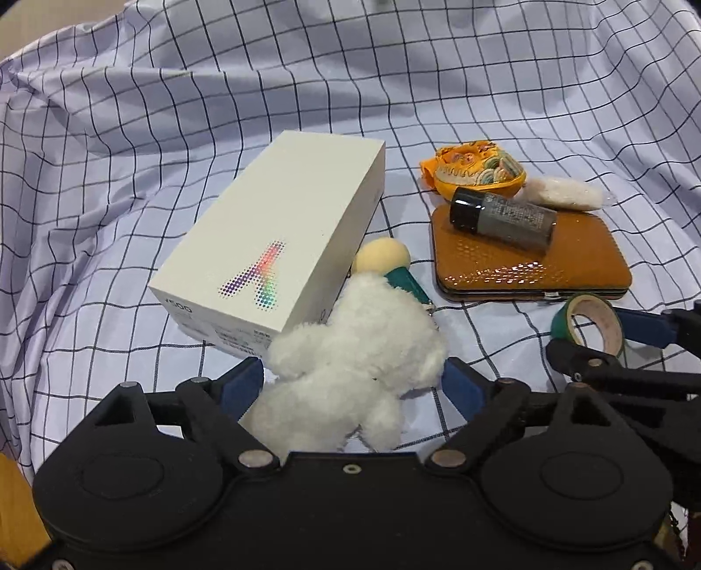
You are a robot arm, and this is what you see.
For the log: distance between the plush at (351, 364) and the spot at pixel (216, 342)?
9.6 centimeters
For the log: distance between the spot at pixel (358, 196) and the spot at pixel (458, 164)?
8.6 centimeters
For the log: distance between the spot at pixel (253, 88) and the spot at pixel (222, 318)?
26.8 centimeters
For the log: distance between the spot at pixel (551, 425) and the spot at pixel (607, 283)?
17.0 centimeters
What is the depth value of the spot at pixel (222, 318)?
15.3 centimeters
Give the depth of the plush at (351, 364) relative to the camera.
14.3 centimeters
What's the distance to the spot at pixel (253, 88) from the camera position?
29.0 centimeters
